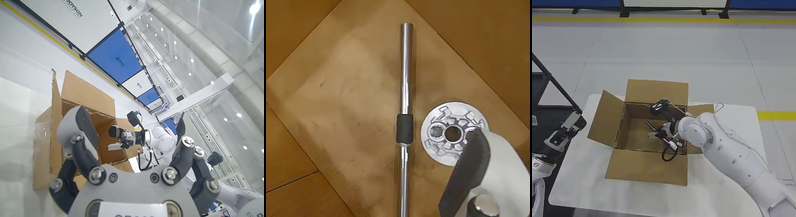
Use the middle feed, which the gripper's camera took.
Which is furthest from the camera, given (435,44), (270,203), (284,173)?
(435,44)

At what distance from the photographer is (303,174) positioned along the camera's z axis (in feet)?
0.817

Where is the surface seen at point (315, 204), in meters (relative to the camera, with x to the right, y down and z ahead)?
(-0.089, 0.106, 0.232)

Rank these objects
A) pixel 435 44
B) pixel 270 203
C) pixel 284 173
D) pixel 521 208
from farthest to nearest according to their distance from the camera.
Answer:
pixel 435 44 → pixel 284 173 → pixel 270 203 → pixel 521 208

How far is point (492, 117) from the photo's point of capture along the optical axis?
27.5 centimetres

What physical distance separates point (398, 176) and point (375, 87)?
0.363 ft

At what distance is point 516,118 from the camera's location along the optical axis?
0.896 feet

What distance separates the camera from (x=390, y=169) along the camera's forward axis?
0.279m

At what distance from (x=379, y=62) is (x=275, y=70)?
14.5 cm

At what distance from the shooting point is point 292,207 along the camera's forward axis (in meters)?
0.197

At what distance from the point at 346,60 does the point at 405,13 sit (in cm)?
9.3

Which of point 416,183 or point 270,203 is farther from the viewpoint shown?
point 416,183

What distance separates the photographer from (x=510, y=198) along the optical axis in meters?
0.082

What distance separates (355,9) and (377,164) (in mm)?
198

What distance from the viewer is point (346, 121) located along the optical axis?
287 millimetres

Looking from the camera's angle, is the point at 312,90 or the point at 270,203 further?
the point at 312,90

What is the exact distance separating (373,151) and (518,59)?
0.585 ft

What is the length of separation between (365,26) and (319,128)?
0.143 metres

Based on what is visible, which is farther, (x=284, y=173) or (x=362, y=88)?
(x=362, y=88)

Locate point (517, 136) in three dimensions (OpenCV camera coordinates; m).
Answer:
(0.128, 0.034, 0.272)

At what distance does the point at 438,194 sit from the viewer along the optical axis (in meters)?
0.273

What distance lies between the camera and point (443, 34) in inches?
10.66

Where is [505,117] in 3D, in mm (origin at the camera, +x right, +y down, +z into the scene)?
(116, 14, 274)
